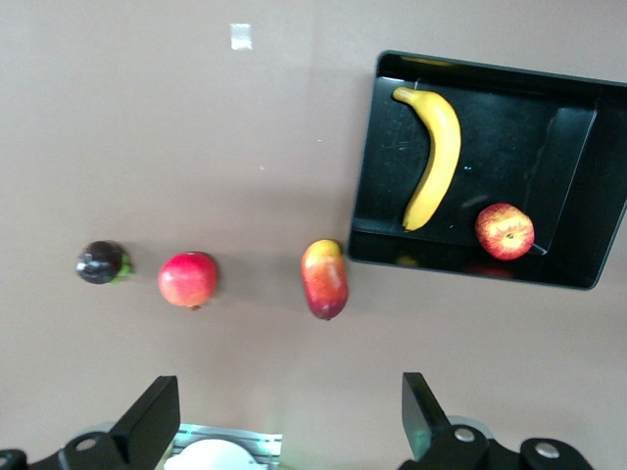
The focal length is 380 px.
Input: If I want to set a napkin beside the small dark fruit at (102, 263) on the side facing the apple, which side of the small dark fruit at (102, 263) is that in the image, right or left?
Output: right
Input: If a waterline drawn on the image rose steadily from its bottom edge, which of the small dark fruit at (102, 263) or the banana would it reach last?
Output: the banana
Input: Suppose the picture is mirrored left-to-right. Is the small dark fruit at (102, 263) then to the right or left of the banana?
Output: right
Input: Which of the banana or the apple leaves more empty space between itself and the bottom of the image?
Output: the banana
Input: To slip past the apple without contact, should the gripper travel along the left or right part of the frame?
Output: left
